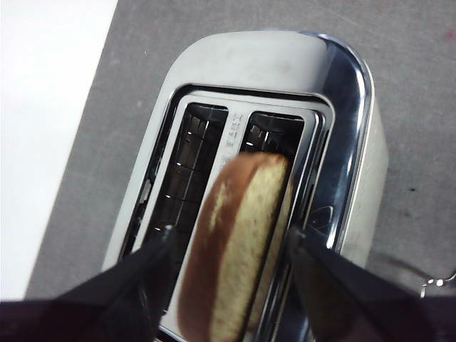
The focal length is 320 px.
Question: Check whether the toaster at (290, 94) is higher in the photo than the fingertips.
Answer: yes

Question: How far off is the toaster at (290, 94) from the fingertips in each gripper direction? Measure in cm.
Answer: right 3.6, up 4.6, forward 9.2

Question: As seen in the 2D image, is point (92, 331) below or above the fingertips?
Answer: below

